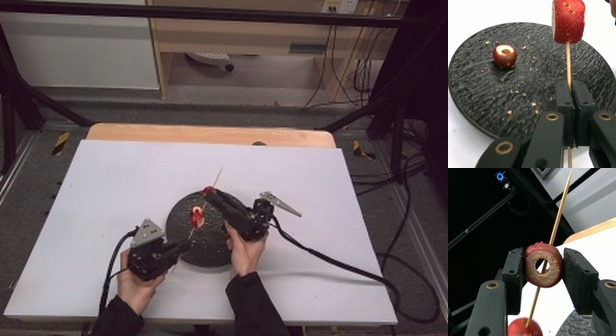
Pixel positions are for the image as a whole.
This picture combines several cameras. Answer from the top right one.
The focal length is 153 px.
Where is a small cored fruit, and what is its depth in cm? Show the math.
Pixel: (504, 54)
Opposite edges: (504, 44), (504, 68)
Apparent size = 68 - 44 = 24 px
Real size ≈ 3.1 cm
Depth = focal length · real size / apparent size = 153 · 3.1 / 24 = 19.8 cm
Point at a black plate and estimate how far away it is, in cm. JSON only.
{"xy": [474, 94], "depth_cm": 15.4}
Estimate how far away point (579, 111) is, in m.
0.077
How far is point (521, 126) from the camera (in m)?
0.145
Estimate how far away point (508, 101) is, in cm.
16.4
